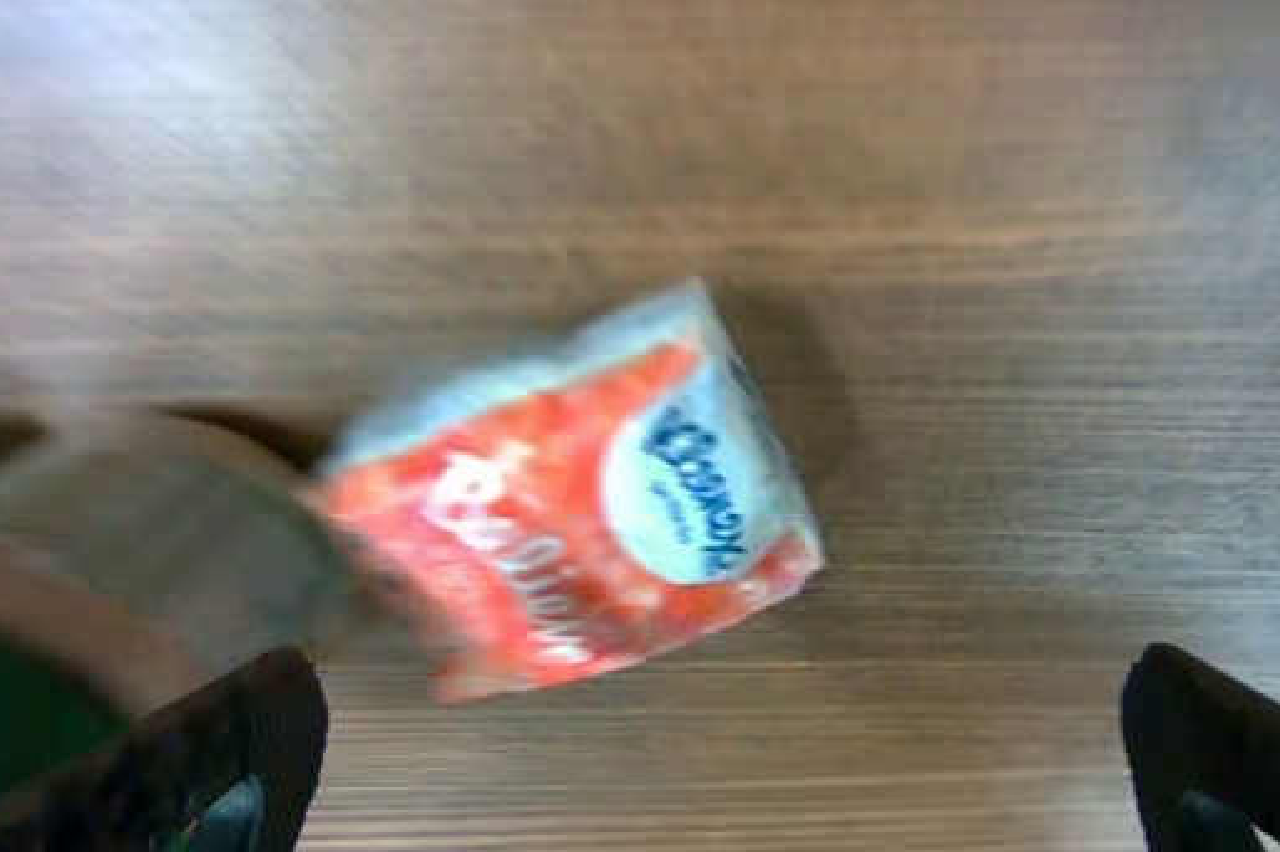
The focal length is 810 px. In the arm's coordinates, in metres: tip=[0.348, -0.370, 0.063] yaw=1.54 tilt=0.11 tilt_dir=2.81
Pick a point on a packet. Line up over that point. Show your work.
Packet: at (562, 490)
Where the gripper would land: (715, 539)
Error right in the picture ≈ -0.023 m
Error up in the picture ≈ 0.009 m
Picture right, in the arm's axes = (cos(yaw), sin(yaw)) = (cos(1.54), sin(1.54)) = (0.031, 1.000)
Picture up, in the arm's axes = (-sin(yaw), cos(yaw)) = (-1.000, 0.031)
Move = error right · picture right + error up · picture up = -0.023 · (0.031, 1.000) + 0.009 · (-1.000, 0.031) = (-0.010, -0.023) m
New position = tip + move = (0.348, -0.370) + (-0.010, -0.023) = (0.338, -0.393) m
Length of the move = √((-0.010)² + (-0.023)²) = 0.025 m
Lined up to begin with (within 0.02 m)? 0.025 ≥ 0.02, so no
